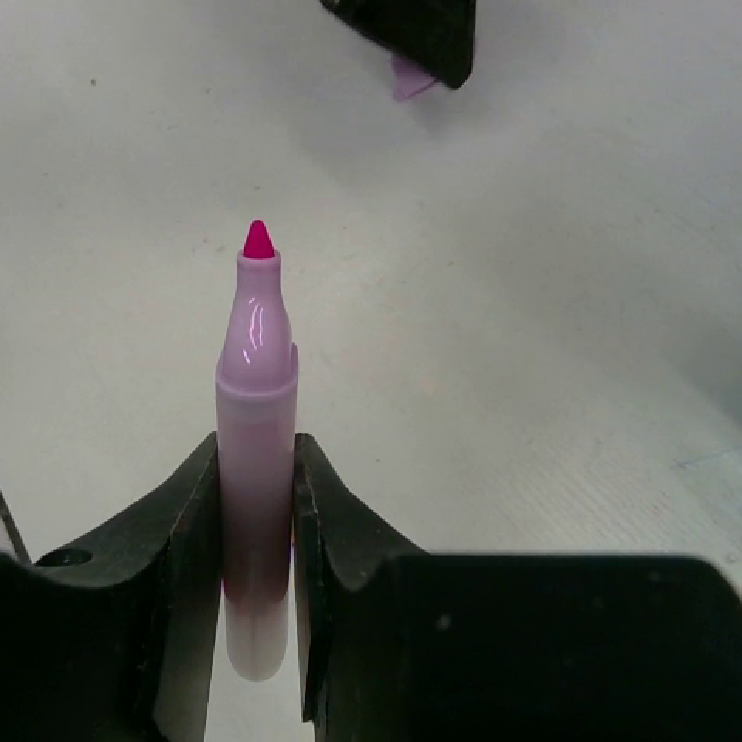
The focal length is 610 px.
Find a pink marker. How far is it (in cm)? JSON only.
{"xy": [258, 362], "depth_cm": 10.0}
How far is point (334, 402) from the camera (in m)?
0.32
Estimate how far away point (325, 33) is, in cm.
39.3
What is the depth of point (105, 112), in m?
0.44
